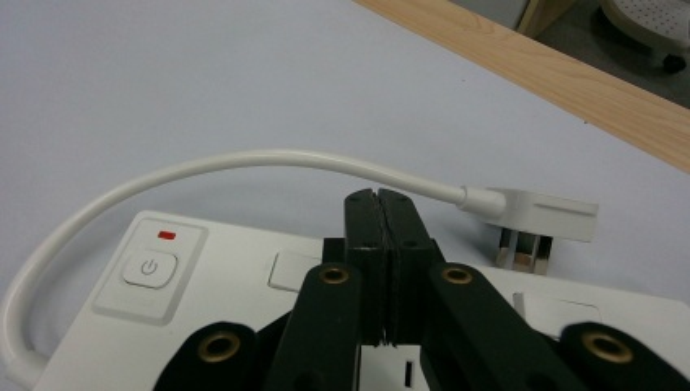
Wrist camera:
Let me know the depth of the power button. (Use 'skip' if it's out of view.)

13 centimeters.

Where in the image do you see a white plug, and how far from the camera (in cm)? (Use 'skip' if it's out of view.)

(541, 220), 14 centimeters

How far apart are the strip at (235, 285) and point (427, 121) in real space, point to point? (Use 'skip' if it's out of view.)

14 centimeters.

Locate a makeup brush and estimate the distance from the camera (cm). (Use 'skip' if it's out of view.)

skip

